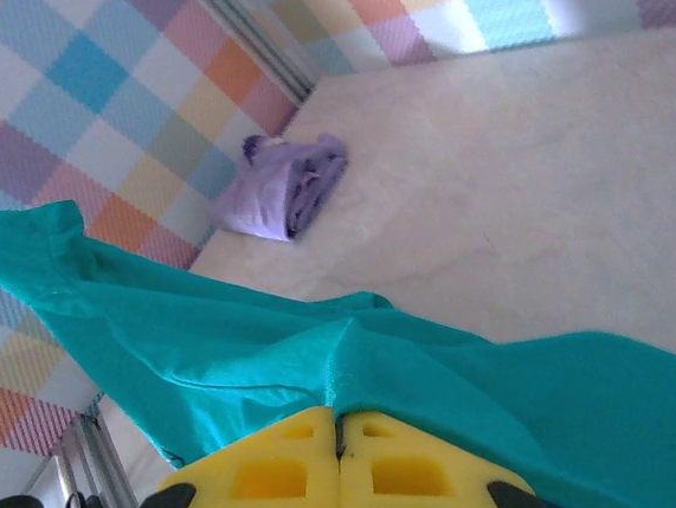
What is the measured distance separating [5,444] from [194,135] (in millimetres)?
592

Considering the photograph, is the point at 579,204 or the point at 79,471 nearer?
the point at 579,204

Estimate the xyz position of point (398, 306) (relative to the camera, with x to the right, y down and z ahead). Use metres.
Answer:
(0.060, 0.052, 0.463)

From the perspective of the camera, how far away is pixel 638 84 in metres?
0.423

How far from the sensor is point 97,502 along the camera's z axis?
60.4cm

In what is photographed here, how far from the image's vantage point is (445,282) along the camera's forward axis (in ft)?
1.447

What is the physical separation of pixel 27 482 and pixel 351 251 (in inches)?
26.79

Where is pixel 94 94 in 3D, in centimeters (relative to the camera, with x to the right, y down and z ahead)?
(-38.0, -24.9, 71.5)

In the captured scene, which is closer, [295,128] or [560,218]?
[560,218]

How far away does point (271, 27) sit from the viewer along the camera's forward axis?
82.1 cm

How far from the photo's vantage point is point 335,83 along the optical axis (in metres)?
0.827

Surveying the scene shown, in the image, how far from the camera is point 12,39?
641 millimetres

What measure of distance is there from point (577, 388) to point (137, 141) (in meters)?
0.730

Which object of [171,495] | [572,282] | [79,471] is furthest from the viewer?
[79,471]

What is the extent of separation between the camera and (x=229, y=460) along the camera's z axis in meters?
0.069

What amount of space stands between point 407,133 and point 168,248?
47.8 cm

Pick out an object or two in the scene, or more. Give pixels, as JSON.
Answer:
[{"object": "teal cloth", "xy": [255, 351]}]

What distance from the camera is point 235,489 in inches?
2.58
